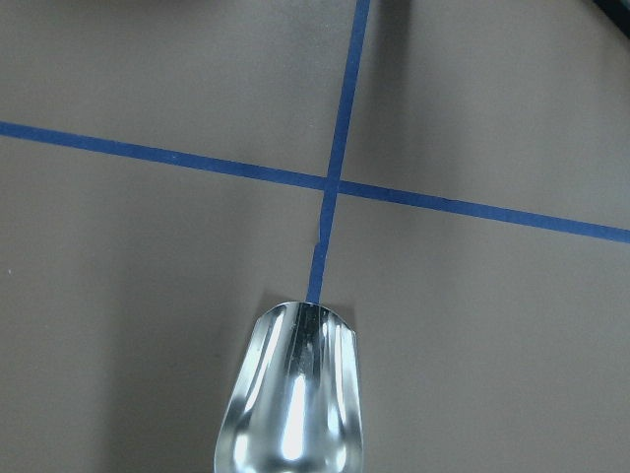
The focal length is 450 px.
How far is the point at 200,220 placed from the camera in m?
0.336

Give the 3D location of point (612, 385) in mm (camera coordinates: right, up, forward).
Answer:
(228, -116, 349)

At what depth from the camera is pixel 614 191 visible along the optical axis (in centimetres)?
35.2

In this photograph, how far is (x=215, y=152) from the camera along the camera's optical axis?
33.8 cm

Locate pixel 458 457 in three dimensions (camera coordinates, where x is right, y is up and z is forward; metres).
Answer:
(0.107, -0.167, 0.342)

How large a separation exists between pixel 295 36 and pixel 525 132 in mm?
190

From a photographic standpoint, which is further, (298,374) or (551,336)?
(551,336)

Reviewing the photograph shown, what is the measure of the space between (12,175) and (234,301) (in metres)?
0.185

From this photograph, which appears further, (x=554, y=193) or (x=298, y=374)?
(x=554, y=193)

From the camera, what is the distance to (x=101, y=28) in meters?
0.336

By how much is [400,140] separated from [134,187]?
0.659 feet

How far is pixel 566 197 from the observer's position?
350 millimetres

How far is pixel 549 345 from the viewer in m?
0.347

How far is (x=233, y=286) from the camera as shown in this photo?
33.6cm

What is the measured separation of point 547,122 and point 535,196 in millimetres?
58

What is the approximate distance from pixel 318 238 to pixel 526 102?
19.2 cm

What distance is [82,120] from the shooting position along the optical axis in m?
0.333

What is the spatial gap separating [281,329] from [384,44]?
22.7 cm

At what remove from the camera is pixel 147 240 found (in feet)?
1.096

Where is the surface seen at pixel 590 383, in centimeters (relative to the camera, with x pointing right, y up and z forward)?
(21.0, -11.4, 34.8)
